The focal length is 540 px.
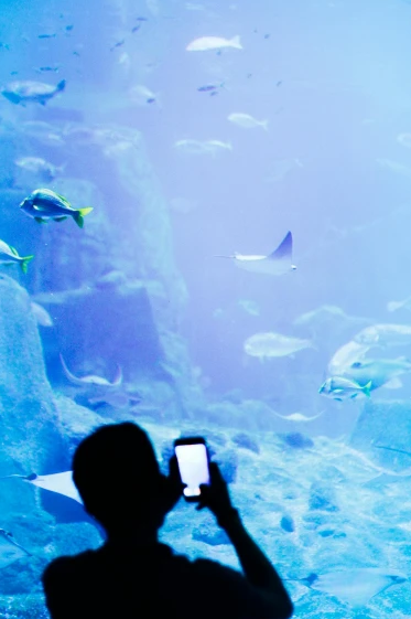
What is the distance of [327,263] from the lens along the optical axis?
20.9 meters

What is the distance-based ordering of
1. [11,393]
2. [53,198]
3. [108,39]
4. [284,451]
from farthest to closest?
[108,39] > [284,451] > [11,393] > [53,198]

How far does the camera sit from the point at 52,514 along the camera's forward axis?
7.31m

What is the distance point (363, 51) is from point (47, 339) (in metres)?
18.7

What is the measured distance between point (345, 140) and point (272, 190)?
6.69 m

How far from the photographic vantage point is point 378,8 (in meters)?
18.4

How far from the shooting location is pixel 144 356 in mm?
12301

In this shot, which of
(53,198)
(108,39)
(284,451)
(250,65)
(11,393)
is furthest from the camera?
(250,65)

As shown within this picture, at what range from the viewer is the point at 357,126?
85.2 feet

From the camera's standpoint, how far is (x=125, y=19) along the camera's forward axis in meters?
16.9

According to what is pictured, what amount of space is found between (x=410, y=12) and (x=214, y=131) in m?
8.81

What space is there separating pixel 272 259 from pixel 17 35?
1624cm

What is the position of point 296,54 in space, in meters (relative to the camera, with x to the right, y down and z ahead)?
(3.80, -10.54, 21.48)

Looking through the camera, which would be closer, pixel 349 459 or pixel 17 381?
pixel 17 381

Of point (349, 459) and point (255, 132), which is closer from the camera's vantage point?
point (349, 459)

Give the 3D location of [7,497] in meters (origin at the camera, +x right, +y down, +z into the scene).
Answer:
(-2.62, 2.46, 7.31)

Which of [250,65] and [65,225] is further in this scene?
[250,65]

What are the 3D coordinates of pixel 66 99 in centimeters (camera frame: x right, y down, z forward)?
(-489, -737, 1830)

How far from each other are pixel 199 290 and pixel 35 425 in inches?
558

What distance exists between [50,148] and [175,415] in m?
6.77

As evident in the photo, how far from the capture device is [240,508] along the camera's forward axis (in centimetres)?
808

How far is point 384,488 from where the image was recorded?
949 cm

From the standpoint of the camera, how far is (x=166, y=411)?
12.1m
